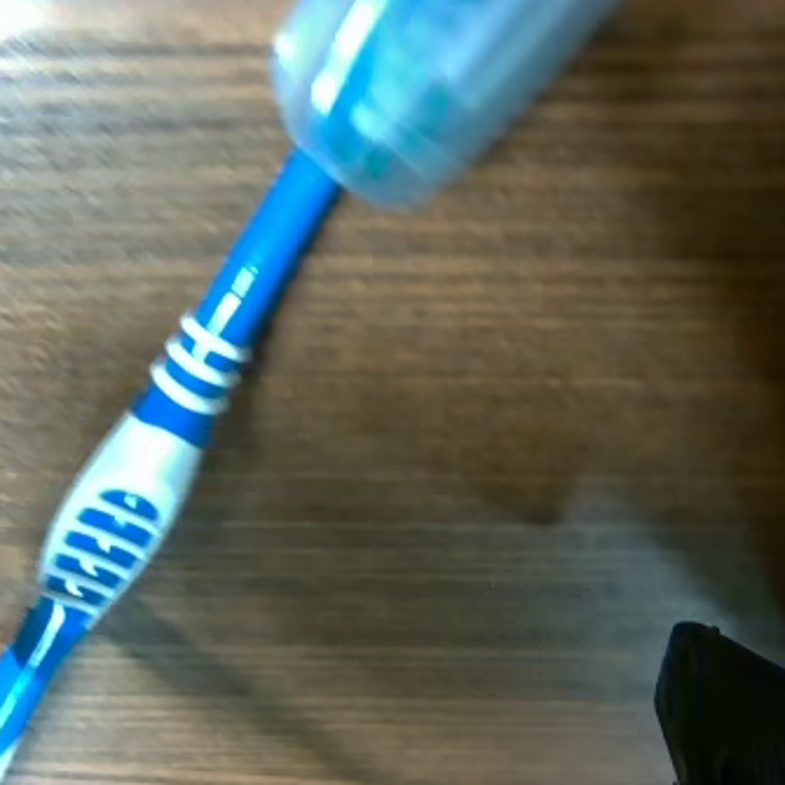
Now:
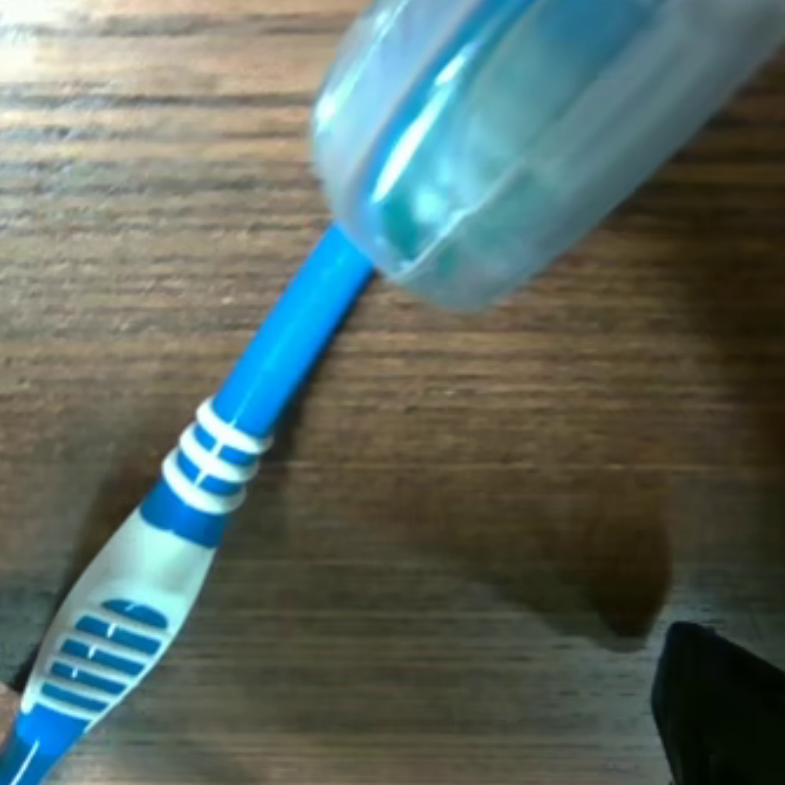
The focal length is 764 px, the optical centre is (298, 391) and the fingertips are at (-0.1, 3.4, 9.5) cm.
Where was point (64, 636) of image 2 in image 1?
[67, 527]
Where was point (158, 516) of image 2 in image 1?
[150, 415]
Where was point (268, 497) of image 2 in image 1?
[247, 411]
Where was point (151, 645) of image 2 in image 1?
[143, 537]
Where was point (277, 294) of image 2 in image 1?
[251, 216]
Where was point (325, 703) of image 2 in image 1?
[305, 614]
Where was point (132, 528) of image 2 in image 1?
[127, 425]
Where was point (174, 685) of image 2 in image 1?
[166, 594]
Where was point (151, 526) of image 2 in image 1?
[144, 423]
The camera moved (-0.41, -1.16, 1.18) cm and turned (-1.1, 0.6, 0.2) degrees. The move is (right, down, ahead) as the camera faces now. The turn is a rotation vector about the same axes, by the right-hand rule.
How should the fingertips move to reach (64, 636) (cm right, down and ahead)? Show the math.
In image 1: (67, 527)
Lens distortion: small
With the camera's turn undone = (67, 527) rotated by (1.1, -0.6, -0.2) degrees = (59, 513)
Parallax in y = 513 - 636 = -123 px
Pixels from centre = 513 - 391 = 122 px
Depth = (focal length * move down - pixels from centre * move ahead) / parallax = (764 * (-1.16) - 122 * 1.18) / (-123) = (-886.24 - 143.96) / (-123) = -1030.2 / (-123) = 8.4 cm
Right of the camera = (x - centre x) * depth / focal length = (64 - 298) * 8.4 / 764 = -2.6 cm
Down from the camera = (y - centre y) * depth / focal length = (636 - 391) * 8.4 / 764 = 2.7 cm
From the fingertips = (right, down, depth) - fingertips = (-2.6, 2.7, 8.4) - (-0.1, 3.4, 9.5) = (-2.5, -0.7, -1.1) cm
Between the fingers? maybe
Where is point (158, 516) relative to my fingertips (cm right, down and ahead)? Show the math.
In image 1: (150, 415)
Lens distortion: small
With the camera's turn undone = (150, 415) rotated by (1.1, -0.6, -0.2) degrees = (142, 401)
Parallax in y = 401 - 516 = -115 px
Pixels from centre = 401 - 391 = 10 px
Depth = (focal length * move down - pixels from centre * move ahead) / parallax = (764 * (-1.16) - 10 * 1.18) / (-115) = (-886.24 - 11.8) / (-115) = -898.04 / (-115) = 7.8 cm
Right of the camera = (x - centre x) * depth / focal length = (158 - 298) * 7.8 / 764 = -1.4 cm
Down from the camera = (y - centre y) * depth / focal length = (516 - 391) * 7.8 / 764 = 1.3 cm
From the fingertips = (right, down, depth) - fingertips = (-1.4, 1.3, 7.8) - (-0.1, 3.4, 9.5) = (-1.3, -2.1, -1.7) cm
Between the fingers? no
